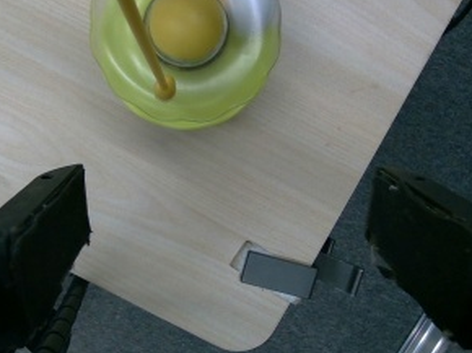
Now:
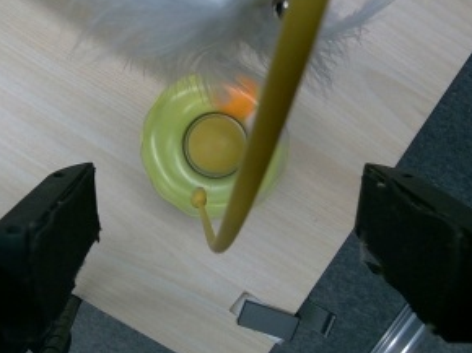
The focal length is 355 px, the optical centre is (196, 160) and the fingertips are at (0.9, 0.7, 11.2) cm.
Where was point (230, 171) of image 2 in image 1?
[205, 55]
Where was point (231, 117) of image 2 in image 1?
out of view
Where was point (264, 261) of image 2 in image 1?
[268, 200]
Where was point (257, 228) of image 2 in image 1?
[256, 159]
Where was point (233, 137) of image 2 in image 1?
[207, 12]
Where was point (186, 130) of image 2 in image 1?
[145, 15]
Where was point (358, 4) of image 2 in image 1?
out of view
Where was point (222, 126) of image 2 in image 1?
out of view
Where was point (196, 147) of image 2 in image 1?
[158, 25]
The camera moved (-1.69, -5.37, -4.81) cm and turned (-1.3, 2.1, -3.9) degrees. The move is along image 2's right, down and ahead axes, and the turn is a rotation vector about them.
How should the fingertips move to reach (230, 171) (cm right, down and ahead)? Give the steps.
Match in image 1: (205, 55)
Lens distortion: small
Corrected for the turn = (205, 55) rotated by (1.3, -2.1, 3.9) degrees = (199, 47)
Parallax in y = 47 - 171 = -124 px
Pixels from centre = 47 - 160 = -113 px
Depth = (focal length * move down - pixels from centre * move ahead) / parallax = (355 * (-5.37) - (-113) * (-4.81)) / (-124) = (-1906.35 - 543.53) / (-124) = -2449.88 / (-124) = 19.8 cm
Right of the camera = (x - centre x) * depth / focal length = (230 - 196) * 19.8 / 355 = 1.9 cm
Down from the camera = (y - centre y) * depth / focal length = (171 - 160) * 19.8 / 355 = 0.6 cm
From the fingertips = (right, down, depth) - fingertips = (1.9, 0.6, 19.8) - (0.9, 0.7, 11.2) = (1.0, -0.1, 8.6) cm
Between the fingers? no
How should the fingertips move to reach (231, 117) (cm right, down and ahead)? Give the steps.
Match in image 1: out of view, so can't triangulate
Depth ≈ 19.7 cm
Right of the camera = (x - centre x) * depth / focal length = (231 - 196) * 19.7 / 355 = 1.9 cm
Down from the camera = (y - centre y) * depth / focal length = (117 - 160) * 19.7 / 355 = -2.4 cm
From the fingertips = (right, down, depth) - fingertips = (1.9, -2.4, 19.7) - (0.9, 0.7, 11.2) = (1.0, -3.1, 8.5) cm
Between the fingers? no
